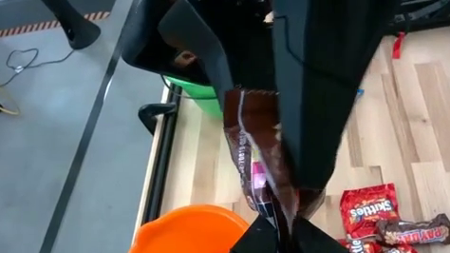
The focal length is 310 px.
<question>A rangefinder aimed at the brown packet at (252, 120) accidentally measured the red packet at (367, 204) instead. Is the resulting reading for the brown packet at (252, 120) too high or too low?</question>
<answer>too high</answer>
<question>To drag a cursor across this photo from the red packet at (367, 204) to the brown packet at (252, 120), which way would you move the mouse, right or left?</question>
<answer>left</answer>
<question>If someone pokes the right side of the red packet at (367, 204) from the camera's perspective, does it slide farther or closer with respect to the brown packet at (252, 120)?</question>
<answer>closer</answer>
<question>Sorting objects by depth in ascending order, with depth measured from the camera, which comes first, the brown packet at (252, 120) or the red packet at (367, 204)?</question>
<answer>the brown packet</answer>
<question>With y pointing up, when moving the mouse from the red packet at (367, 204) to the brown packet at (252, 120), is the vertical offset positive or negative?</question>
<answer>positive</answer>
